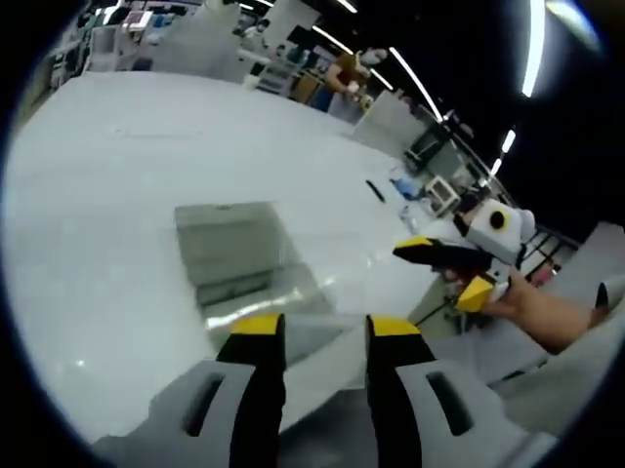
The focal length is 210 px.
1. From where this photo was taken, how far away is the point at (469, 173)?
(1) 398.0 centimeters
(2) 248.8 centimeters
1
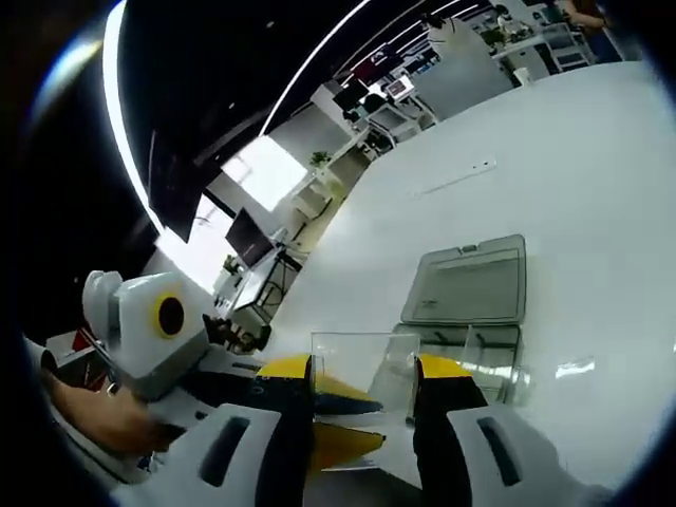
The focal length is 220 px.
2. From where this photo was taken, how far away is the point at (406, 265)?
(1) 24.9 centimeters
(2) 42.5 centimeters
2
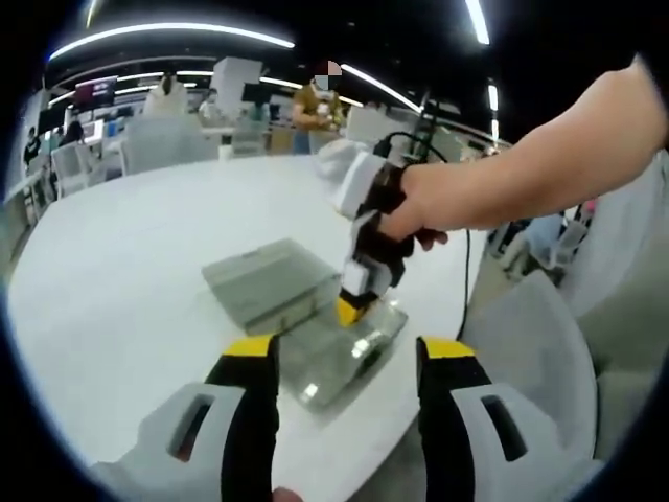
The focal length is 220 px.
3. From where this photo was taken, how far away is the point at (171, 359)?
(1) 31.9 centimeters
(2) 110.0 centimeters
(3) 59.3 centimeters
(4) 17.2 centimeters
4
